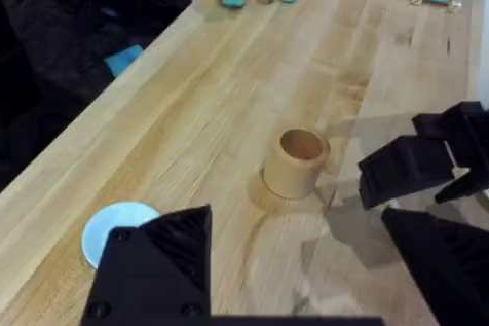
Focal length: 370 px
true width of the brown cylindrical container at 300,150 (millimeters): 53
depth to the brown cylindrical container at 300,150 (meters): 0.41
